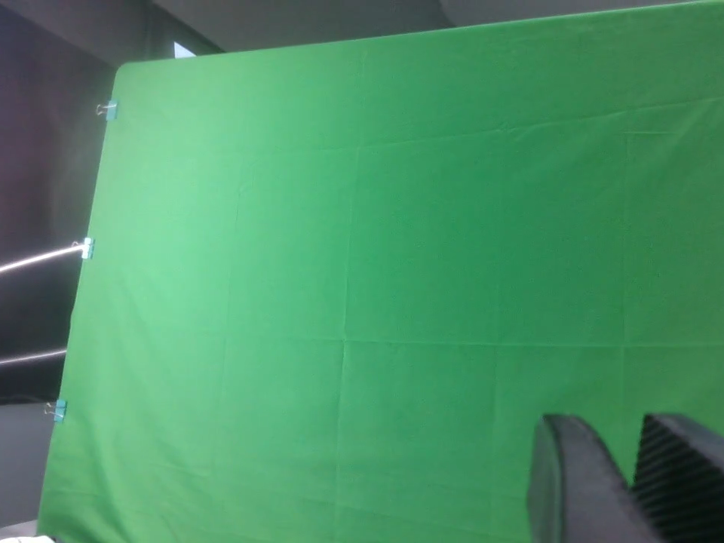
Give the depth of the surface at (324, 99) relative to the camera. Give it in centimeters. Digits only.
91.1
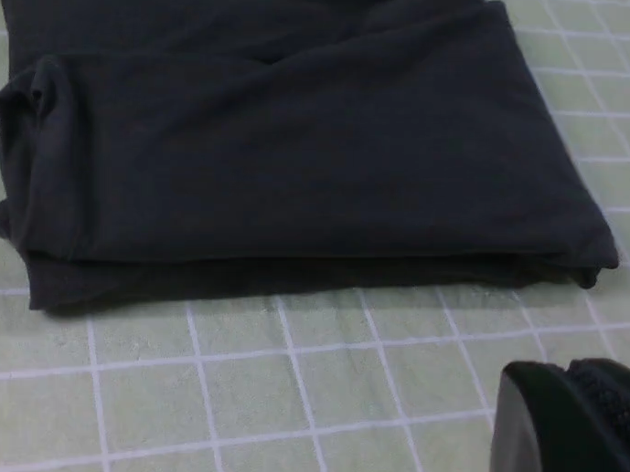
Give the depth of the surface at (256, 112) relative to the camera. Give it in centimeters. Digits only.
40.9
